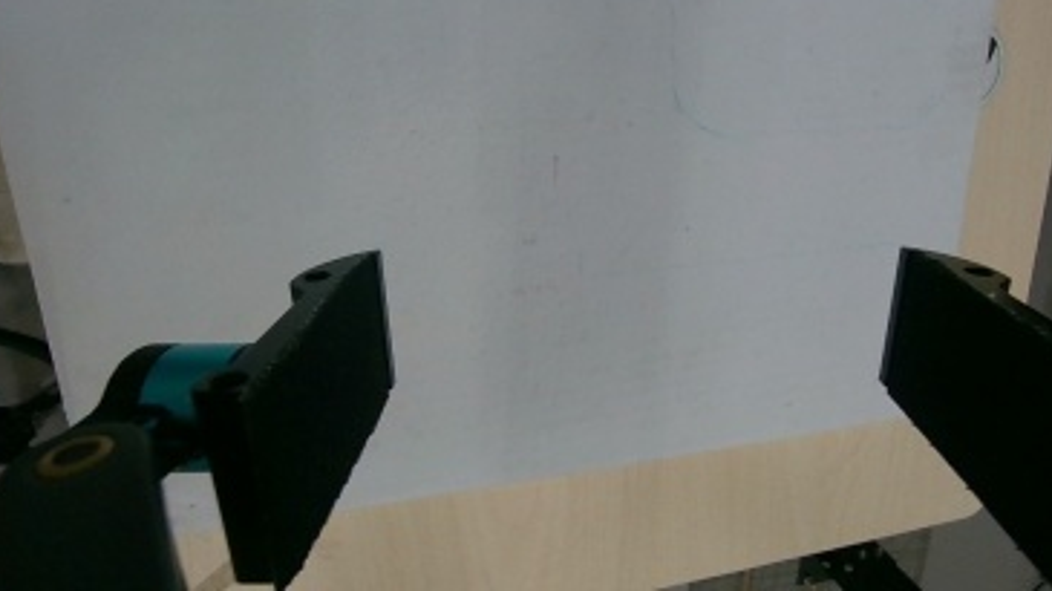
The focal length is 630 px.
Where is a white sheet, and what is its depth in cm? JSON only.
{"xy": [537, 116], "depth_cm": 30.9}
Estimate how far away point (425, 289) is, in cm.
31.7
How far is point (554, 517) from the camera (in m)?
0.392
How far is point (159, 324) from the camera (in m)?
0.290
